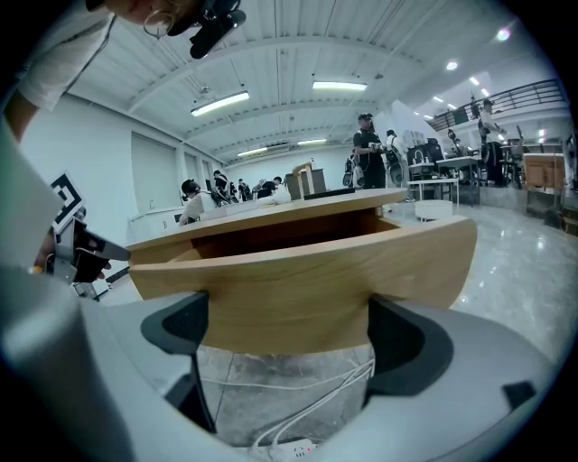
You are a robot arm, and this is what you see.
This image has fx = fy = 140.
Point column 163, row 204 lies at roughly 2512 mm from the camera.
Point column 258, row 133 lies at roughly 3992 mm from the camera.
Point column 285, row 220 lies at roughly 186 mm from the camera.
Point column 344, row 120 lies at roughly 3737 mm from the camera.
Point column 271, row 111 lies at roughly 2747 mm from the camera.
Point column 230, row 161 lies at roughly 5166 mm from the camera.
